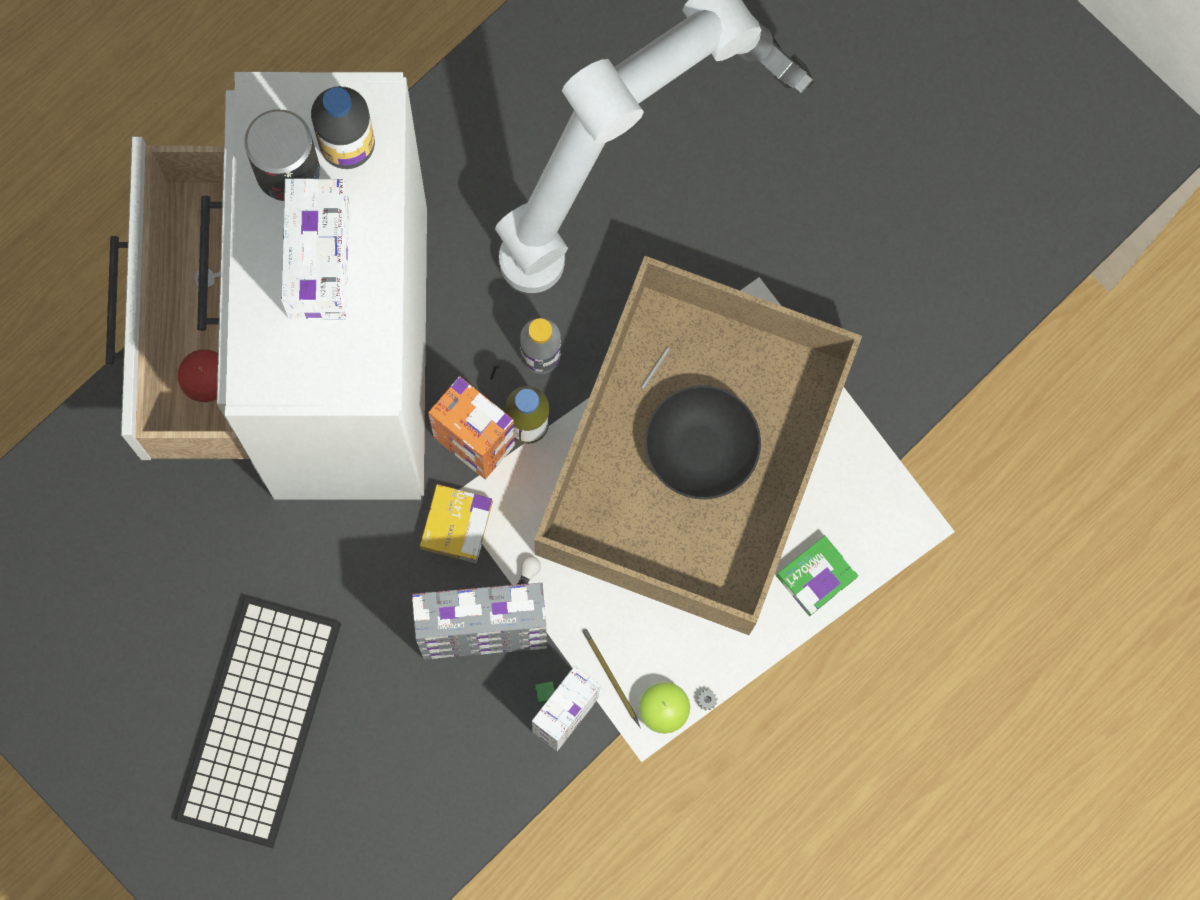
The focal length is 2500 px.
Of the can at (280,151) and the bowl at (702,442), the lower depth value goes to the can.
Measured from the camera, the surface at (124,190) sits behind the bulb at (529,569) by 3 feet.
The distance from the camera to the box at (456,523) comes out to 11 feet.
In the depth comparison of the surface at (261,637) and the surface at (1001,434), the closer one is the surface at (261,637).
